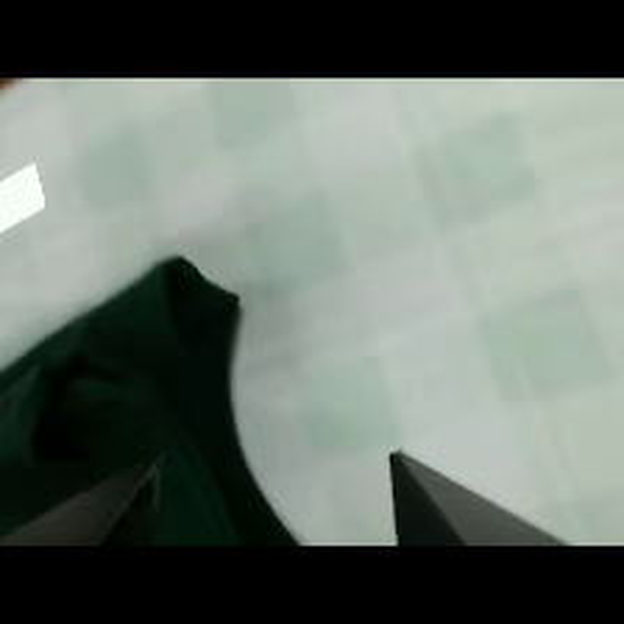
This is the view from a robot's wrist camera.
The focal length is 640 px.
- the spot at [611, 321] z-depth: 24.3 cm.
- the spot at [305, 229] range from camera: 29.8 cm.
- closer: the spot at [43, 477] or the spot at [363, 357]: The spot at [363, 357].
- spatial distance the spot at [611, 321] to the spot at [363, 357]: 9.7 cm.
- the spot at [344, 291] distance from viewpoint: 28.7 cm.
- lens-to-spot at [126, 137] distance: 34.2 cm.
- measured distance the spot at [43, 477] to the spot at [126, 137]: 18.3 cm.
